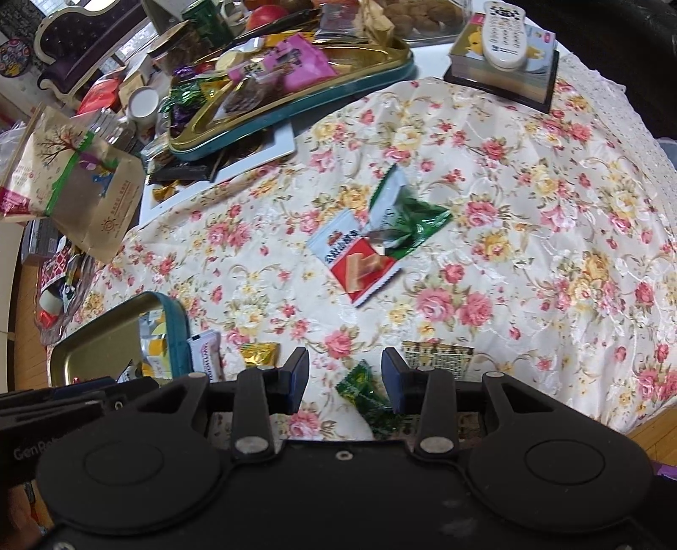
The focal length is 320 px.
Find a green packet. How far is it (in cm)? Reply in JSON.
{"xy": [400, 222], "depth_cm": 22.9}
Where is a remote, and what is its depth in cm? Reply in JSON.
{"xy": [504, 31], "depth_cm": 22.6}
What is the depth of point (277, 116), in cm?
29.8
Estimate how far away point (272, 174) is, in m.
0.32
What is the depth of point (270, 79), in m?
0.26
